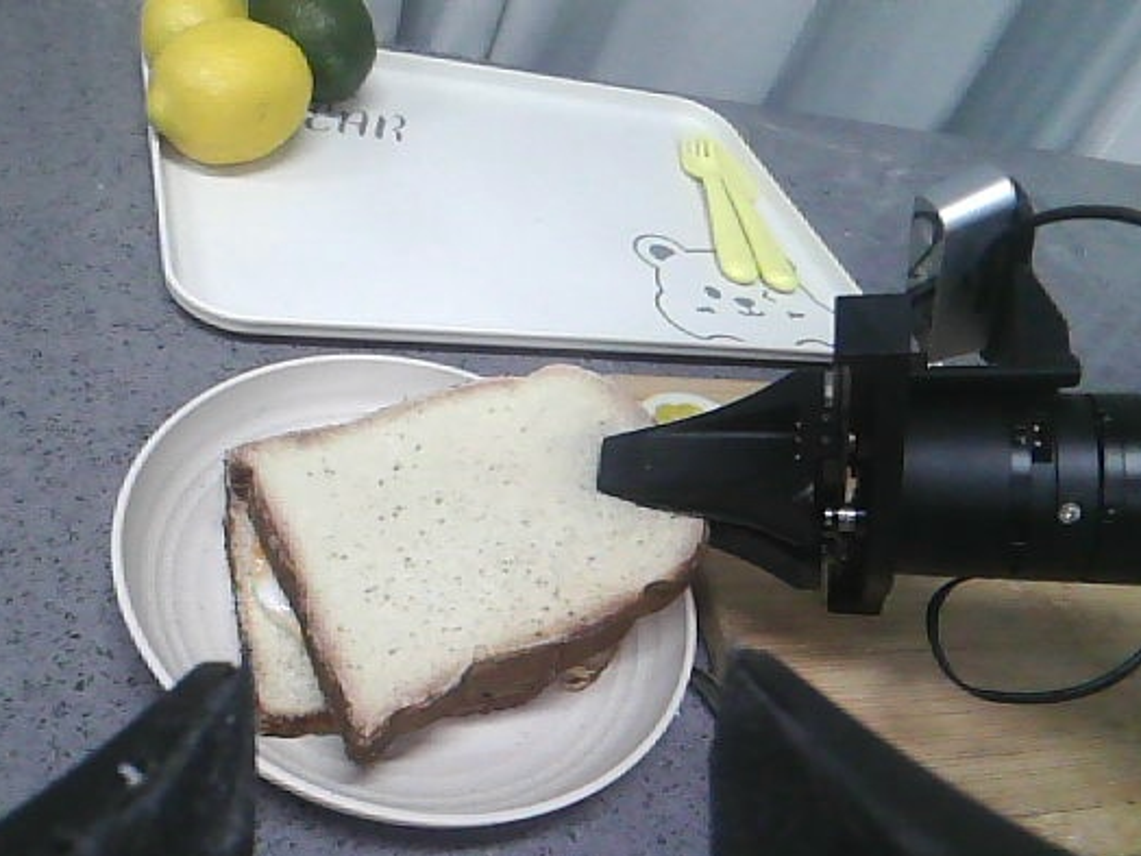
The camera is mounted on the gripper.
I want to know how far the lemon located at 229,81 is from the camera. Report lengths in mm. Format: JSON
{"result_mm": 479}
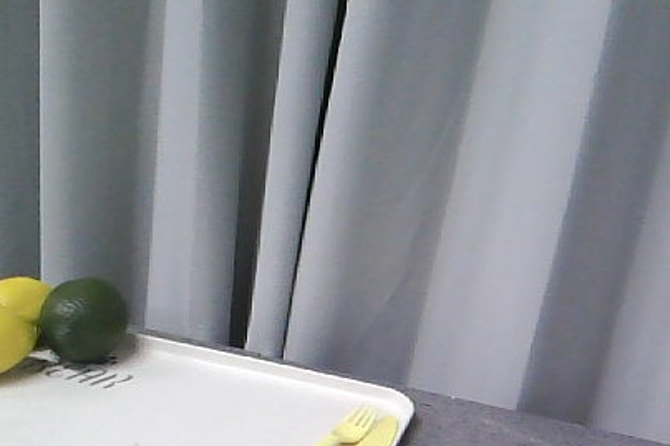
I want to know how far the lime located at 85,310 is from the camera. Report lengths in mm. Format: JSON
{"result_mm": 649}
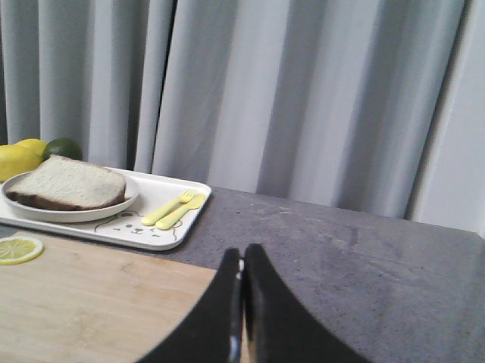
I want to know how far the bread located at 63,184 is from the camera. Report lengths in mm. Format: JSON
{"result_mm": 542}
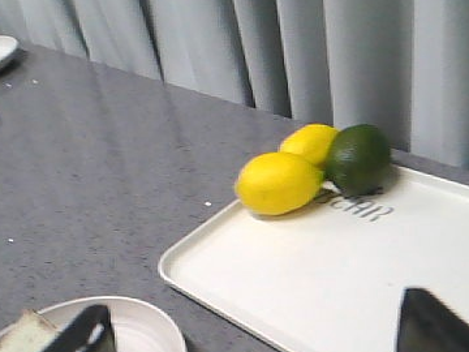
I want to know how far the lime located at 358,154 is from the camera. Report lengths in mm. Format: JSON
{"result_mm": 630}
